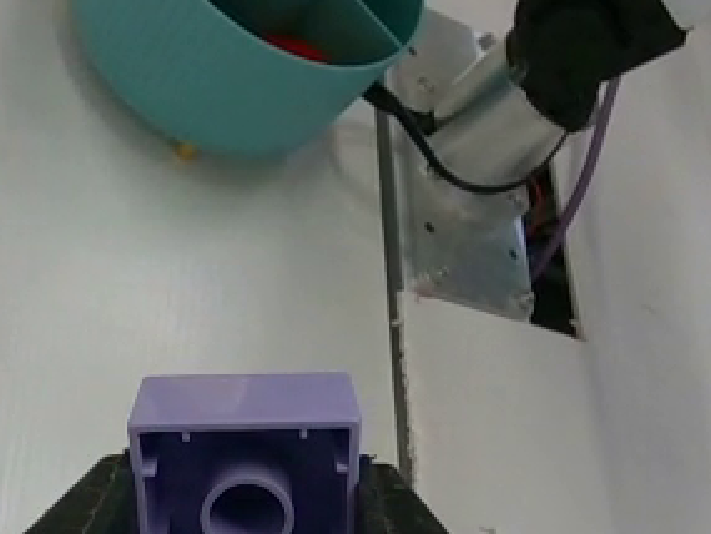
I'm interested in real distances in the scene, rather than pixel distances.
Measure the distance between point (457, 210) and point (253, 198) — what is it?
0.13m

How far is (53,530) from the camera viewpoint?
0.11 meters

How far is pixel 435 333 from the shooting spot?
1.657 feet

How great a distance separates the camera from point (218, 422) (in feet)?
0.43

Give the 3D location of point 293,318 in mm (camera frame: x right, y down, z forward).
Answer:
(-30, 25, 462)

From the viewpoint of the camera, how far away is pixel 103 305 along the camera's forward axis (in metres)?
0.41

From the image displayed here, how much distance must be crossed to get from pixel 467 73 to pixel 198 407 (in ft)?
1.42

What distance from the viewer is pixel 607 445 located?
0.54 meters

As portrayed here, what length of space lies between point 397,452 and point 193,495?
0.34 m

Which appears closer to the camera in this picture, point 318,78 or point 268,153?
point 318,78

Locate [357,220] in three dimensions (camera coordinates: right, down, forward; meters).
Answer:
(0.001, -0.023, 0.517)

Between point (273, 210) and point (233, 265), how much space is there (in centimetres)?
4.4

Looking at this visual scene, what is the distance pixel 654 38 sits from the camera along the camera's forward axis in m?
0.45

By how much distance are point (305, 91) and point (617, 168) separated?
317 mm

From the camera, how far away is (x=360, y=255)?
50.6cm

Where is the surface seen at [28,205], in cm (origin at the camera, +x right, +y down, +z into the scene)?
(-13.7, -2.5, 40.7)

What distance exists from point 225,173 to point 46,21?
0.11 metres

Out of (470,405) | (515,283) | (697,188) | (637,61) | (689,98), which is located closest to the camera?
(637,61)

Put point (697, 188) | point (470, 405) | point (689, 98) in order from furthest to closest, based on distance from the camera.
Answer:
1. point (689, 98)
2. point (697, 188)
3. point (470, 405)

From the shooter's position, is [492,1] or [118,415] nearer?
[118,415]

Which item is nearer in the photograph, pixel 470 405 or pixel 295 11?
pixel 295 11

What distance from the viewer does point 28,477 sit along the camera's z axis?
13.94 inches

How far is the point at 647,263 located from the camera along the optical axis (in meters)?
0.64
